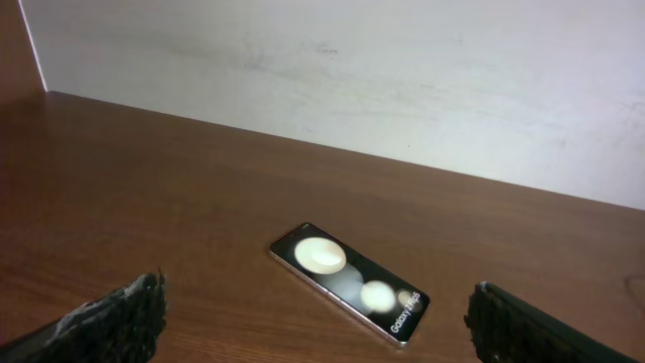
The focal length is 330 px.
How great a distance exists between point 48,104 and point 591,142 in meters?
0.966

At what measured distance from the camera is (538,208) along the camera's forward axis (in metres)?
0.564

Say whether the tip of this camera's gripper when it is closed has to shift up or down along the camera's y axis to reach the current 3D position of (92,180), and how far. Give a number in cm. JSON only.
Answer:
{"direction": "up", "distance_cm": 3.5}

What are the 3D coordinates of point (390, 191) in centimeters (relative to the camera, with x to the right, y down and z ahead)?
(10.6, 1.4, 52.3)

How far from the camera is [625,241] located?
517mm

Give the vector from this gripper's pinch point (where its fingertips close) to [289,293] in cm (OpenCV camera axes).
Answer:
(-3.2, 7.3, 21.7)

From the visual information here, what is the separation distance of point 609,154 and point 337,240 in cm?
55.8

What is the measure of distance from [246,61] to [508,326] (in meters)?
0.571

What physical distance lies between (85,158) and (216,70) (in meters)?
0.252

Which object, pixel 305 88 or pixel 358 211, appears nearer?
pixel 358 211

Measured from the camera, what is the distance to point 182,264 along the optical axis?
0.319 metres

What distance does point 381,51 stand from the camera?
0.540 m

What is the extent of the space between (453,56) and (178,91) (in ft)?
1.592

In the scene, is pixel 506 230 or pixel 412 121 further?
pixel 412 121

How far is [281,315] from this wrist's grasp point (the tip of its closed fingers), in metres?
0.215

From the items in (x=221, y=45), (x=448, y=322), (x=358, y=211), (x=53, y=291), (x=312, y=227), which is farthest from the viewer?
(x=221, y=45)

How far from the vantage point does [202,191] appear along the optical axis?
43.1cm

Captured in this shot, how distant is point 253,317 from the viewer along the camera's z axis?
0.283 m

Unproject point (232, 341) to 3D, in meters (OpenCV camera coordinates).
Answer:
(-0.073, 0.127, 0.261)

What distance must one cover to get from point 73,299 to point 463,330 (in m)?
0.345

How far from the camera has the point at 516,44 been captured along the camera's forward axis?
517 millimetres

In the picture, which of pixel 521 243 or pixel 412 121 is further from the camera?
pixel 412 121

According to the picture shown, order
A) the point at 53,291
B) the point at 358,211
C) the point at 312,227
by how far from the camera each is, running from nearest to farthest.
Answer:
the point at 53,291
the point at 312,227
the point at 358,211

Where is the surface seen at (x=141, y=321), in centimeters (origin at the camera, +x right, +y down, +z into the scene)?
(-4.7, 3.6, 8.3)

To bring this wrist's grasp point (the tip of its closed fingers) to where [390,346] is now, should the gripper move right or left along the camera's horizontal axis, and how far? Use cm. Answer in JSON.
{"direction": "right", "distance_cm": 5.9}

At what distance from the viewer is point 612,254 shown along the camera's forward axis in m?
0.478

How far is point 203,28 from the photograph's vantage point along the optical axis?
54.5 cm
